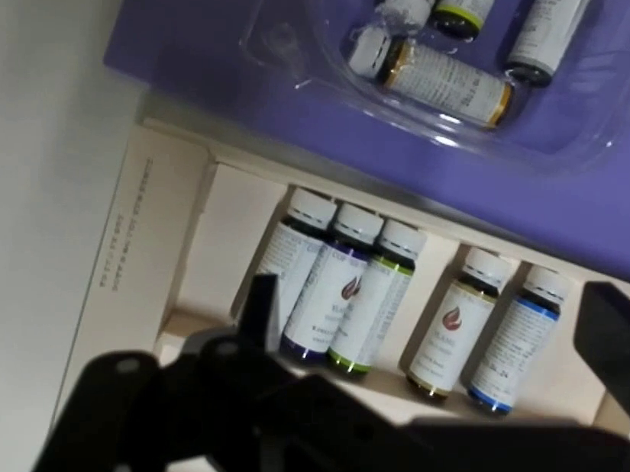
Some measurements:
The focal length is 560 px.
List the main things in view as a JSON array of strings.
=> ["small bottles", "open cardboard box", "clear plastic tray", "purple surface", "black gripper"]
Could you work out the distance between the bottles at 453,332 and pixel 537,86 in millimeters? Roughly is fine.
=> approximately 129 millimeters
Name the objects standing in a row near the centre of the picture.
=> Small labelled bottles
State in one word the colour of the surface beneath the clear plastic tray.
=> Purple
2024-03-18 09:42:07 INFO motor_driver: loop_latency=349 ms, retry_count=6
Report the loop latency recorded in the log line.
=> The loop latency was 349 ms.
